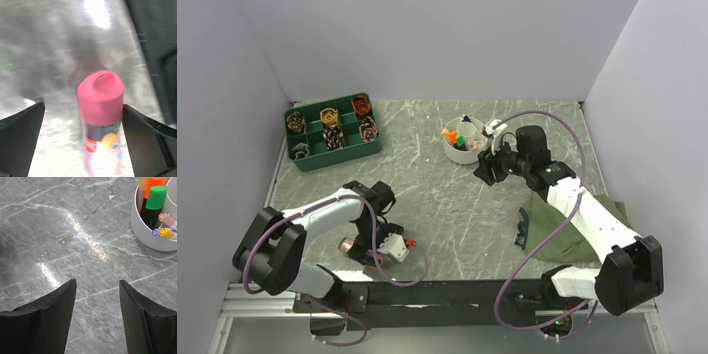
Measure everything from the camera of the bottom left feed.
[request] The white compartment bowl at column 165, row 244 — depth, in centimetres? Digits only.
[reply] 24.1
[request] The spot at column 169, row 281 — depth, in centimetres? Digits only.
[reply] 30.1
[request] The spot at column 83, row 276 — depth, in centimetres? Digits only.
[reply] 33.3
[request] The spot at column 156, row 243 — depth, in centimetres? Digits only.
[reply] 25.4
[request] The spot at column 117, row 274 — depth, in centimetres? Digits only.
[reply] 32.1
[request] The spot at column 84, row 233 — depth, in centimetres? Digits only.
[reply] 34.7
